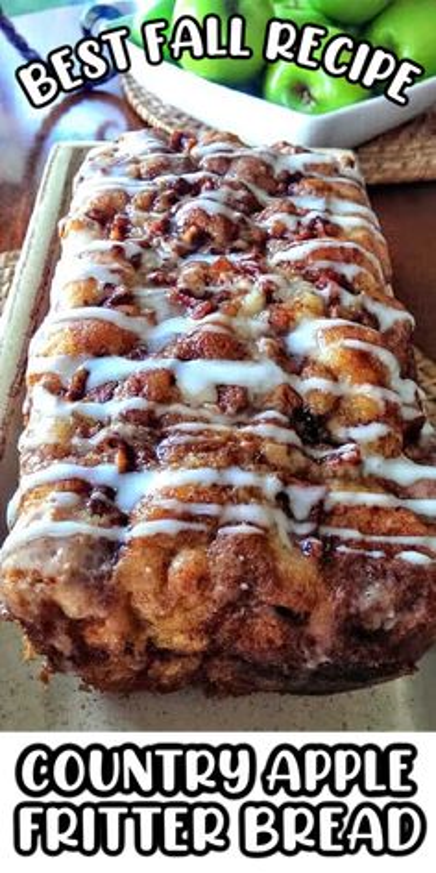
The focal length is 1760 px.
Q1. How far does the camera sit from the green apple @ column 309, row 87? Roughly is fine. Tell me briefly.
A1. 48 inches.

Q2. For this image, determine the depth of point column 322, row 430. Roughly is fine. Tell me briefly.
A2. Somewhere near 33 inches.

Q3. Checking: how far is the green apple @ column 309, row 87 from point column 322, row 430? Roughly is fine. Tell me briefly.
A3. Just about 18 inches.

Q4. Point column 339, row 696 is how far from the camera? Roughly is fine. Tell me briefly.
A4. Its depth is about 34 inches.

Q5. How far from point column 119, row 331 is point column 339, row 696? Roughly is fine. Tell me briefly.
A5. Best guess: 8 inches.

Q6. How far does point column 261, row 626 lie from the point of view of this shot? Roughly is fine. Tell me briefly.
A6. 32 inches from the camera.

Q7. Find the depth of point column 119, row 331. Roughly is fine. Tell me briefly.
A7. I'd estimate 34 inches.

